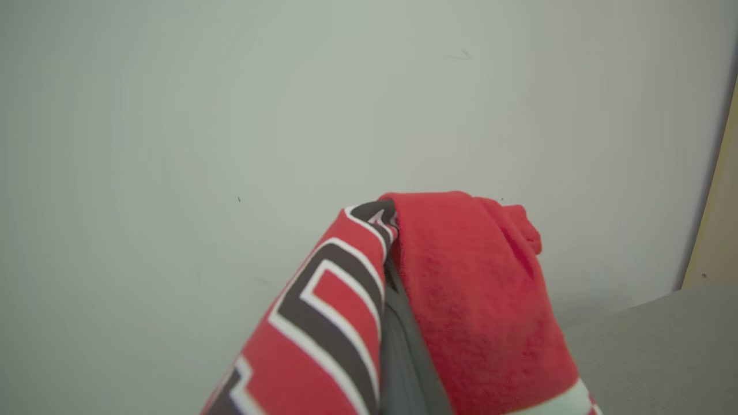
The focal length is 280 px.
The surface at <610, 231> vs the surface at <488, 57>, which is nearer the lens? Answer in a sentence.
In the comparison between the surface at <610, 231> and the surface at <488, 57>, the closer to the camera is the surface at <488, 57>.
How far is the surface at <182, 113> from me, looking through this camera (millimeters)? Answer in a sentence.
The camera sees the surface at <182, 113> at a depth of 421 mm.
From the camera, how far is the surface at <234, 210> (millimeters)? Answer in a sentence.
The surface at <234, 210> lies at roughly 474 mm from the camera.
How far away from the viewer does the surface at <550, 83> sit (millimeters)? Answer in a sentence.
The surface at <550, 83> has a depth from the camera of 527 mm.
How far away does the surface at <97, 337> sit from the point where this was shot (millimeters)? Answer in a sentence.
The surface at <97, 337> has a depth from the camera of 480 mm.
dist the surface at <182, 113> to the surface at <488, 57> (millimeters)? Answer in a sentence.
The distance separating the surface at <182, 113> and the surface at <488, 57> is roughly 517 mm.
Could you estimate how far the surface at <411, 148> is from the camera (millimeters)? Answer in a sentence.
The distance from the camera to the surface at <411, 148> is 509 mm.
